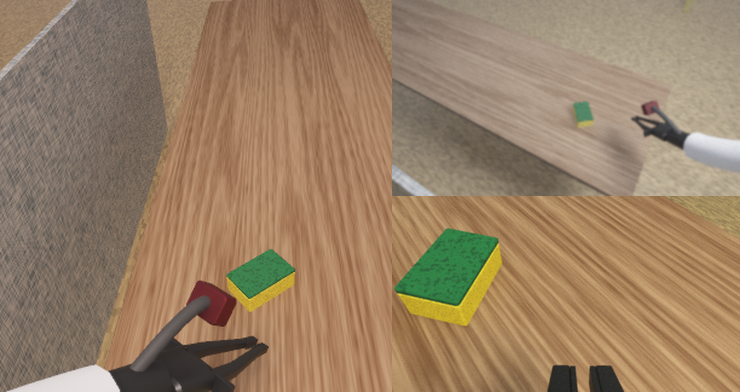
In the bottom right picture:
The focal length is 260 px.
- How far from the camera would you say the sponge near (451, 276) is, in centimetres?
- 24.3 centimetres
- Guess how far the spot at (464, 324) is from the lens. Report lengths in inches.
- 9.8 inches
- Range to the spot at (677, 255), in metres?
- 0.345 metres
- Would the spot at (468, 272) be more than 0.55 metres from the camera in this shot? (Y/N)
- N
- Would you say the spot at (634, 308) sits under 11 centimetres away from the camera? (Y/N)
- N
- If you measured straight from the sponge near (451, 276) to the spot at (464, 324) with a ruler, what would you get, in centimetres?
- 4.7 centimetres
